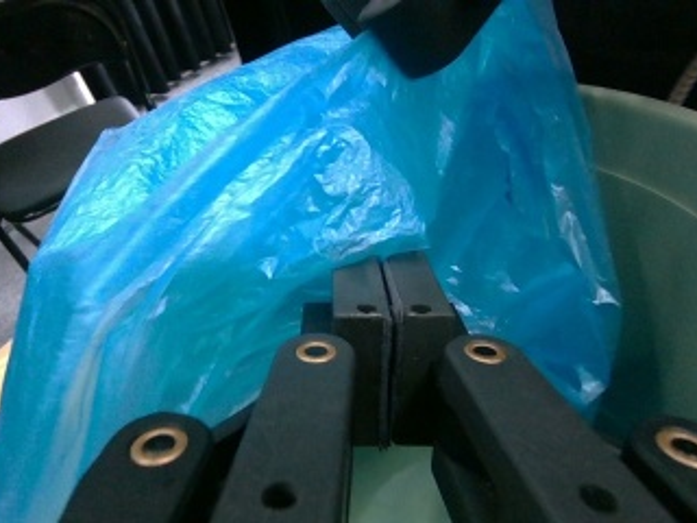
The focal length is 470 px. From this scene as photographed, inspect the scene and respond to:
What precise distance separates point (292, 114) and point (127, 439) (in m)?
0.073

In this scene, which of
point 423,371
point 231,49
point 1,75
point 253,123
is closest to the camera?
point 423,371

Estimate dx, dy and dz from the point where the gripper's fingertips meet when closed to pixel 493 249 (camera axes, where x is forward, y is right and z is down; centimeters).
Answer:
(3.6, 3.9, -0.6)

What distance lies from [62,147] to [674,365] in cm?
123.8

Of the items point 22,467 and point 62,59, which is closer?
point 22,467

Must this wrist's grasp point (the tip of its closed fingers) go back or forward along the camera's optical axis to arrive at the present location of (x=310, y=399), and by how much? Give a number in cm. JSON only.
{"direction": "back", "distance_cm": 5.0}

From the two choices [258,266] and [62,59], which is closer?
[258,266]

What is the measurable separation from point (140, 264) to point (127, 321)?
14 mm

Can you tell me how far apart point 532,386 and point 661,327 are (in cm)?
16.2

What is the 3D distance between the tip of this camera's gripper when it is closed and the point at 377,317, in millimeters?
33

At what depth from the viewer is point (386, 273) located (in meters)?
0.096

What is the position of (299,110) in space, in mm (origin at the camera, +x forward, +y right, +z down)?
(104, -11, -34)

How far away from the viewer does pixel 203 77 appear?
234.0 centimetres

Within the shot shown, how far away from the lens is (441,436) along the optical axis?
0.263 feet

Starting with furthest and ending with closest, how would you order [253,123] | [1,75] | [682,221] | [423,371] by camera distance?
[1,75] > [682,221] > [253,123] > [423,371]

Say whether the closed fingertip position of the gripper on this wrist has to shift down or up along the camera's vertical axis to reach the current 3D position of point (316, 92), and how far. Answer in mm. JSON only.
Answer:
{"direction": "up", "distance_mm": 40}

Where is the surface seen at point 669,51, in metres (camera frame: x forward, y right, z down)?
(0.229, 0.152, -0.100)

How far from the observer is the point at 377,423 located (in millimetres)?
85

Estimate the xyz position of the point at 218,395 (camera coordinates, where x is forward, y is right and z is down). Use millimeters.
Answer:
(96, -27, 28)

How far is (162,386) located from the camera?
93 millimetres

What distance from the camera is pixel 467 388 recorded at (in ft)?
0.215

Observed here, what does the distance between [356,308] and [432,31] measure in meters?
0.066

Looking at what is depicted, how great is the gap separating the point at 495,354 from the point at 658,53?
0.233 metres

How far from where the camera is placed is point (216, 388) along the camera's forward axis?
0.316 feet

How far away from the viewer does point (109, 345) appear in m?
0.107

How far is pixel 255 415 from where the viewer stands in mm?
59
